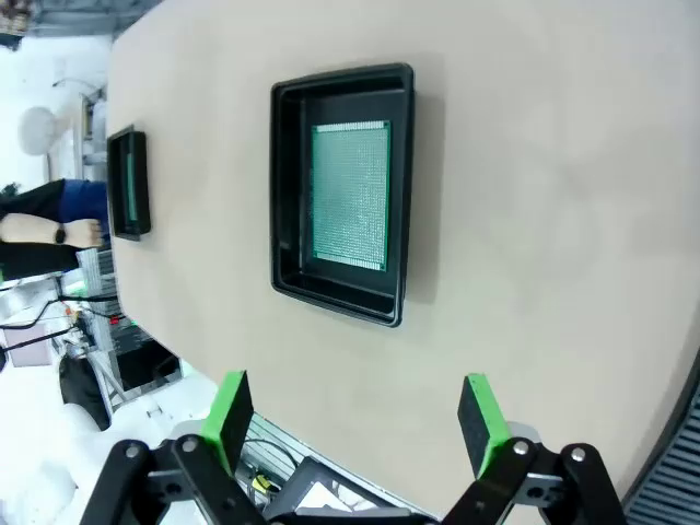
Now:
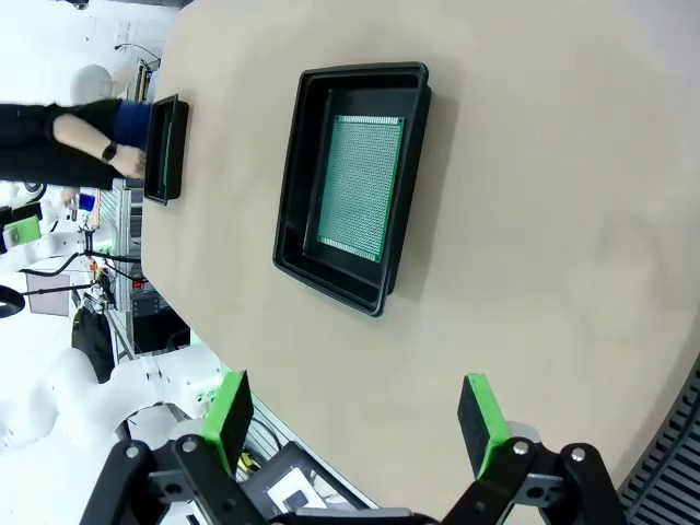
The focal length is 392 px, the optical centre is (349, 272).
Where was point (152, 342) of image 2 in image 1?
[139, 377]
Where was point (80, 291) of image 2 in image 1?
[59, 338]
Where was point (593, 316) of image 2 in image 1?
[610, 293]
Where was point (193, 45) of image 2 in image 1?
[141, 71]
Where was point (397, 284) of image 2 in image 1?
[408, 292]
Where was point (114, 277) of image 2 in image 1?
[92, 318]
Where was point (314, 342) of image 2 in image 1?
[326, 360]
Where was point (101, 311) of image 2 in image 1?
[84, 354]
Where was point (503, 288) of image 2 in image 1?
[518, 279]
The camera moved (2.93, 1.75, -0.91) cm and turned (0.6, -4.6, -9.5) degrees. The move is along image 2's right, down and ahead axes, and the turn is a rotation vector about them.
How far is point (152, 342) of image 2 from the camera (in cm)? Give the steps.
Same point in image 1: (139, 377)
Lens distortion: too large to triangulate
Estimated depth: about 263.9 cm
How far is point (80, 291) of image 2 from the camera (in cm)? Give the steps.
Same point in image 1: (59, 338)
Lens distortion: too large to triangulate
Estimated depth: about 211.1 cm
